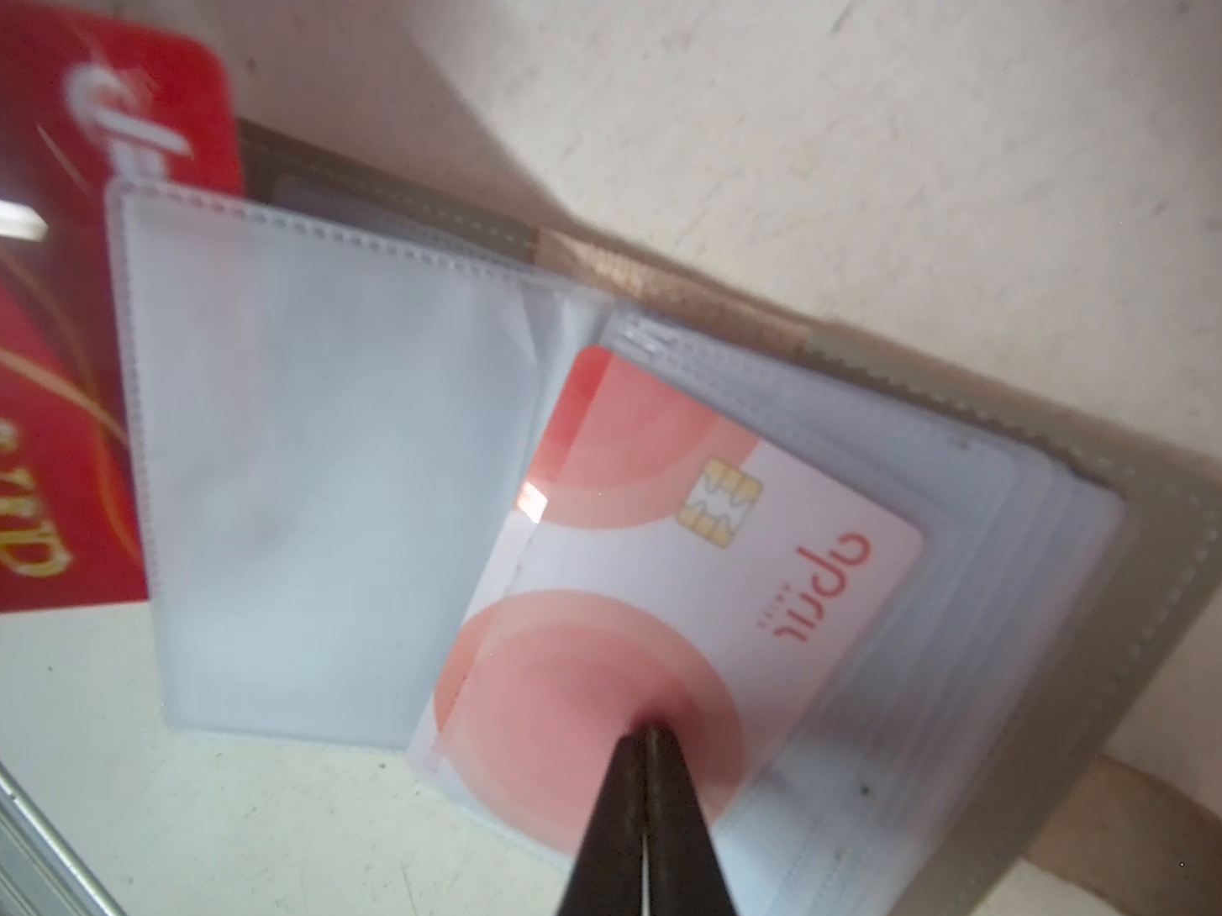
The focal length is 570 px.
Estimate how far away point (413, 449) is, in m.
0.09
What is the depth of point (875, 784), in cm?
8.8
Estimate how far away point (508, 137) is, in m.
0.09
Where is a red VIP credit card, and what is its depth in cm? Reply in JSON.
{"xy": [31, 98], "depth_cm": 6.4}
